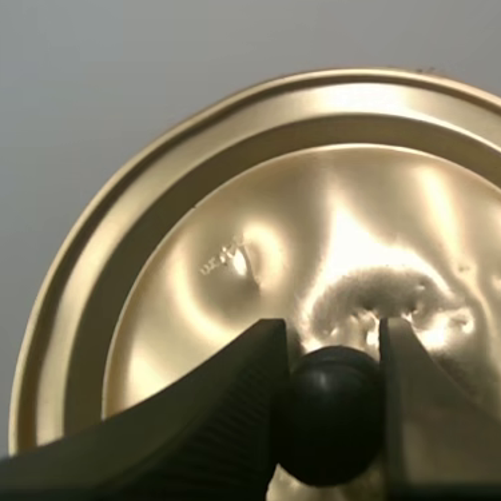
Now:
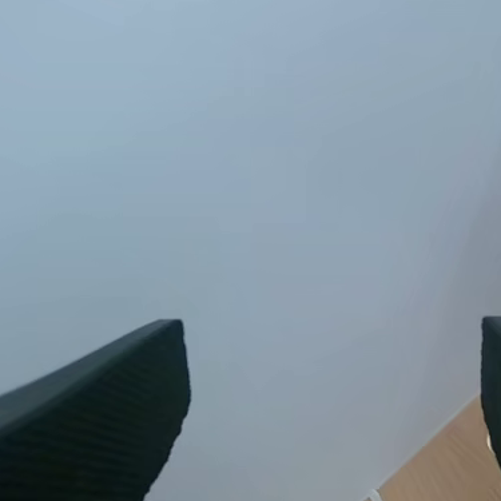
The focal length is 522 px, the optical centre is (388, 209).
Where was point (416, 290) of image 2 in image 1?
hidden
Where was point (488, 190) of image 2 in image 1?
out of view
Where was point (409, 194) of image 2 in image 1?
hidden
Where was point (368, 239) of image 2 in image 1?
hidden
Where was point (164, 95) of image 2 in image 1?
[236, 75]
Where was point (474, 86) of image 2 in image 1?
out of view
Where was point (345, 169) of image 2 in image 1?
hidden
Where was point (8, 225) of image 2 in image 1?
[56, 184]
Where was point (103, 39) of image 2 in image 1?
[184, 8]
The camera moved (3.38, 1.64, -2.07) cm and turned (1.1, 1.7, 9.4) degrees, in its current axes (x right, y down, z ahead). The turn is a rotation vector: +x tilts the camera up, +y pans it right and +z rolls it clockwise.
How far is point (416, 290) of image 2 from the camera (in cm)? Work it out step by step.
Match in image 1: hidden, so can't triangulate
Depth: about 54.1 cm
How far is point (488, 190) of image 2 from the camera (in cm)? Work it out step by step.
Match in image 1: out of view, so can't triangulate
Depth: about 52.6 cm
